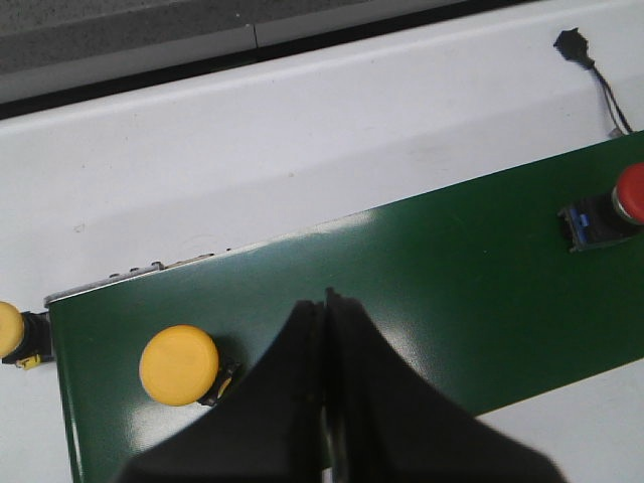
Give me the width of the yellow button at x=179, y=359, please. [millimeters] Use a full sentence.

To fit around the yellow button at x=179, y=359, the fingers should spread 44 mm.

Please determine how far apart the red button at x=629, y=175 and the yellow button at x=179, y=359 are. [millimeters] Use a full sentence.

The Euclidean distance from the red button at x=629, y=175 to the yellow button at x=179, y=359 measures 270 mm.

